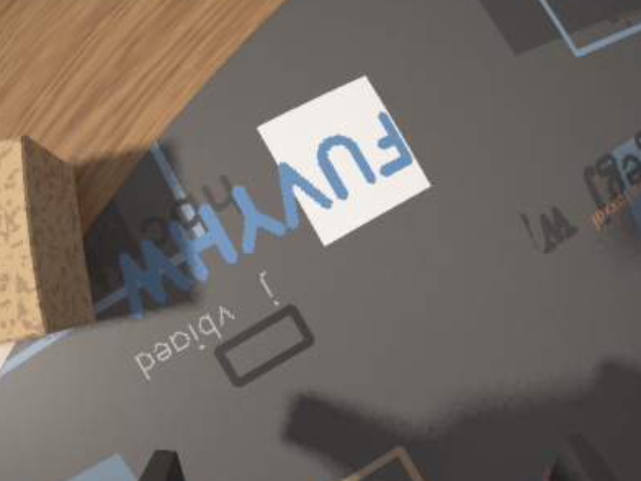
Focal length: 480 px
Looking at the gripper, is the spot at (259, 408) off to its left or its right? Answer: left
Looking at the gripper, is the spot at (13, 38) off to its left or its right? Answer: left
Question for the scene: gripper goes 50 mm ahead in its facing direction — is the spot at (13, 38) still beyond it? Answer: Yes.
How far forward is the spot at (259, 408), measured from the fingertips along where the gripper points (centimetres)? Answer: 4.3
